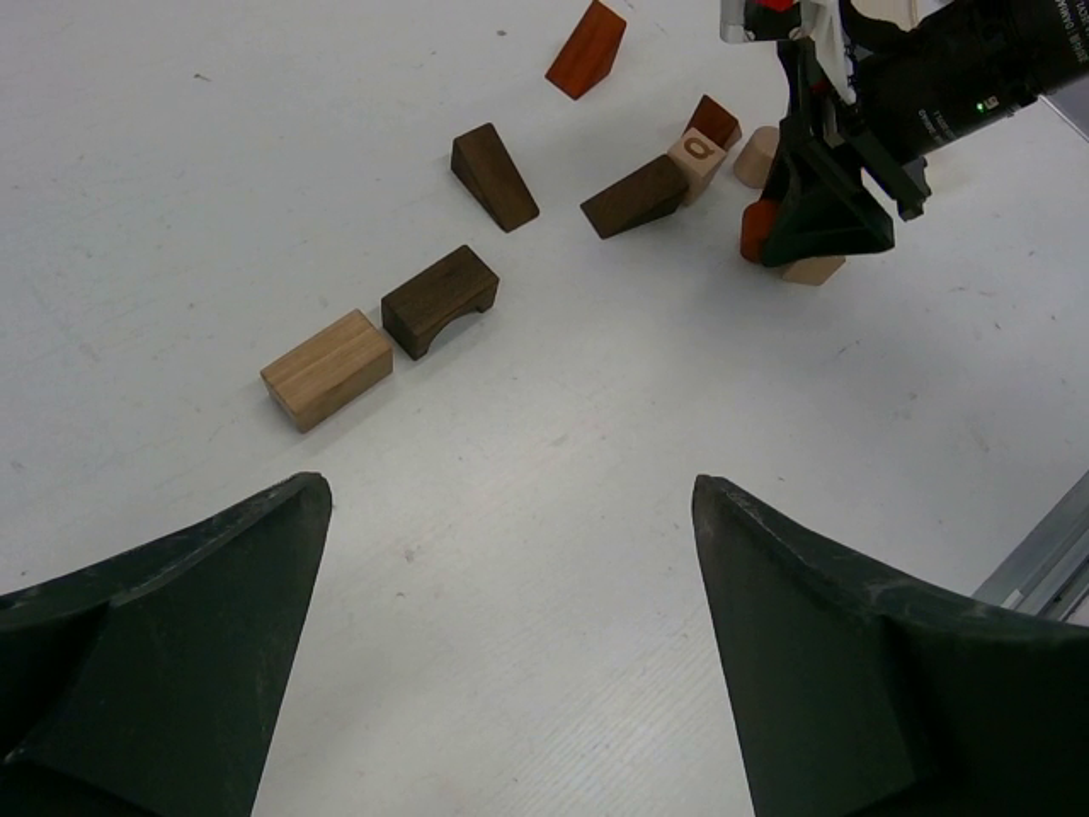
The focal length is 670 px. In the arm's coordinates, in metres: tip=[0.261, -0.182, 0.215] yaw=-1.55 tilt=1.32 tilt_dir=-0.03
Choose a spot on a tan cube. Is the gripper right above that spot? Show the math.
Tan cube: pixel (346, 358)
Where the gripper would land: (445, 613)
Error right in the picture: about -0.059 m
Error up in the picture: about 0.118 m
Picture right, in the arm's axes = (cos(yaw), sin(yaw)) = (cos(-1.55), sin(-1.55)) = (0.021, -1.000)
Picture up, in the arm's axes = (-sin(yaw), cos(yaw)) = (1.000, 0.021)
Move = error right * picture right + error up * picture up = -0.059 * (0.021, -1.000) + 0.118 * (1.000, 0.021) = (0.117, 0.061) m
Target = tip + move = (0.261, -0.182) + (0.117, 0.061) = (0.378, -0.121) m
Distance to move = sqrt(0.117^2 + 0.061^2) = 0.132 m
Lined up (within 0.02 m)? 0.132 >= 0.02, so no
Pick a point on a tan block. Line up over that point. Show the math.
Tan block: pixel (698, 154)
Where the gripper would land: (445, 613)
Error right in the picture: about 0.144 m
Error up in the picture: about 0.286 m
Picture right, in the arm's axes = (cos(yaw), sin(yaw)) = (cos(-1.55), sin(-1.55)) = (0.021, -1.000)
Picture up, in the arm's axes = (-sin(yaw), cos(yaw)) = (1.000, 0.021)
Move = error right * picture right + error up * picture up = 0.144 * (0.021, -1.000) + 0.286 * (1.000, 0.021) = (0.289, -0.138) m
Target = tip + move = (0.261, -0.182) + (0.289, -0.138) = (0.550, -0.320) m
Distance to move = sqrt(0.289^2 + (-0.138)^2) = 0.320 m
Already lined up (within 0.02 m)? 0.320 >= 0.02, so no
